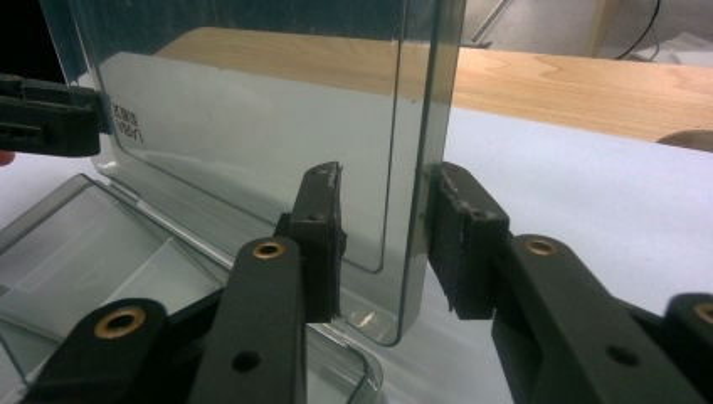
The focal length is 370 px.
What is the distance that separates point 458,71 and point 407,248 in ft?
0.727

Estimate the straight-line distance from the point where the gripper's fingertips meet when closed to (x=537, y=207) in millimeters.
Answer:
87

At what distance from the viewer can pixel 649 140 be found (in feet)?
0.643

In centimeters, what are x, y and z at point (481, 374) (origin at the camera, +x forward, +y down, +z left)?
(12.5, 5.9, -4.4)

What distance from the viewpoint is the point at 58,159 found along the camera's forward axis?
30.2 cm

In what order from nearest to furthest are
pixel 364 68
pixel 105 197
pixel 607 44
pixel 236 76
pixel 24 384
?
pixel 364 68, pixel 236 76, pixel 24 384, pixel 105 197, pixel 607 44

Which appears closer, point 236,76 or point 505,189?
point 236,76

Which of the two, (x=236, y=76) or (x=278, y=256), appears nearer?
(x=278, y=256)

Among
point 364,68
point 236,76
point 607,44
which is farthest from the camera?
point 607,44

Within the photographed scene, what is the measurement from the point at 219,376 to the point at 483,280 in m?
0.056

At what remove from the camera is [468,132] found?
0.203m

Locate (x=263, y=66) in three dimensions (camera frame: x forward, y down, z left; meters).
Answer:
(0.115, -0.043, 0.029)

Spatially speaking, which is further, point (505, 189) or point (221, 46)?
point (505, 189)

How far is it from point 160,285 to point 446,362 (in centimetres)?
11.5

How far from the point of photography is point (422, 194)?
9.5 centimetres

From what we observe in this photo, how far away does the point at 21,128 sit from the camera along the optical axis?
0.164 m

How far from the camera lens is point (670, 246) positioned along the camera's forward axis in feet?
0.445

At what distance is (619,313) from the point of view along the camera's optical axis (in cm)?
5.6

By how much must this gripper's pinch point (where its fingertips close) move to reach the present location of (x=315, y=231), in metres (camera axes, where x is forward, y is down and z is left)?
(-0.037, -0.002, 0.017)

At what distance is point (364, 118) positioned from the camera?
0.317 feet

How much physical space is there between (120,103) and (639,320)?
22.1 centimetres

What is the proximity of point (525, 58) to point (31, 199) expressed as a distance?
383 mm

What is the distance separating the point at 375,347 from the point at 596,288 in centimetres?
9.4

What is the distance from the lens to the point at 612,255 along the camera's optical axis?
139 mm

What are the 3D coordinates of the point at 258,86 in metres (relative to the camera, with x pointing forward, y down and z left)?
(0.120, -0.038, 0.032)

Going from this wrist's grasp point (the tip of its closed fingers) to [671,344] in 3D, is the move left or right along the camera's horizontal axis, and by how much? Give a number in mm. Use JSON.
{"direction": "right", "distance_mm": 43}

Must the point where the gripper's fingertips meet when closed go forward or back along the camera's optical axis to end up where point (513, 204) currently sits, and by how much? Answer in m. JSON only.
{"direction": "forward", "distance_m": 0.053}
